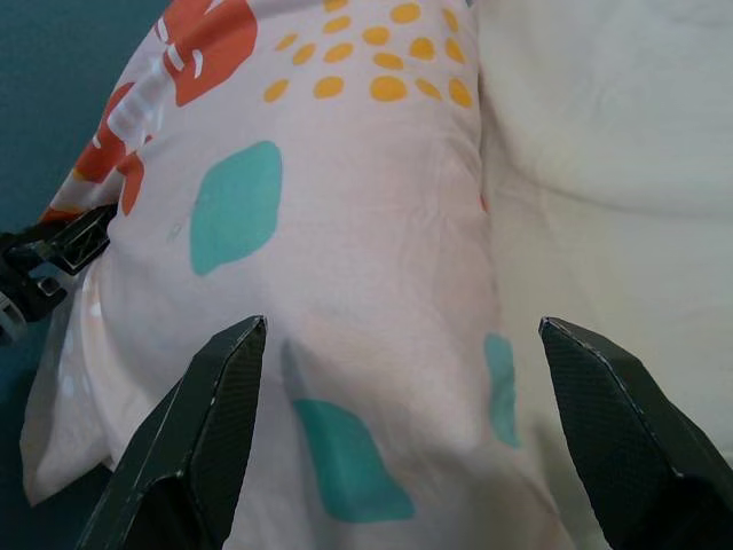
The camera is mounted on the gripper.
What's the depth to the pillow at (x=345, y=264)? 13.0 centimetres.
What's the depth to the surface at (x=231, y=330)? 10.1 centimetres.
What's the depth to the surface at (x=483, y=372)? 11.9 centimetres.
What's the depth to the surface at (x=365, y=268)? 12.9 centimetres.
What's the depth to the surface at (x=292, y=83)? 18.4 centimetres.
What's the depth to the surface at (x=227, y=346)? 9.1 centimetres.
